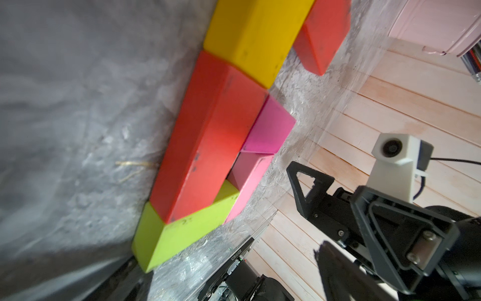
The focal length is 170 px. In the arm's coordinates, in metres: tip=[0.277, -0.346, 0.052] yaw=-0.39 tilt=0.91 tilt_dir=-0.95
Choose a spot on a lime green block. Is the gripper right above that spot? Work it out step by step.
Lime green block: pixel (161, 239)
Going straight down, the gripper lands at: (211, 223)
Gap right in the picture: about -0.023 m
Gap up in the picture: about 0.029 m, after correcting for the viewing angle (in raw pixels, the point is below the landing spot)
Picture right, in the arm's axes = (cos(yaw), sin(yaw)) = (cos(-0.39), sin(-0.39)) = (0.925, -0.380)
Picture up, in the arm's axes = (-sin(yaw), cos(yaw)) = (0.380, 0.925)
Move = gap right * picture right + gap up * picture up = -0.023 * (0.925, -0.380) + 0.029 * (0.380, 0.925) = (-0.010, 0.036) m
Target = tip + move = (0.277, -0.346) + (-0.010, 0.036) = (0.267, -0.310) m
Distance to move = sqrt((-0.010)^2 + 0.036^2) = 0.037 m
Lined up (within 0.02 m)? 0.037 >= 0.02, so no
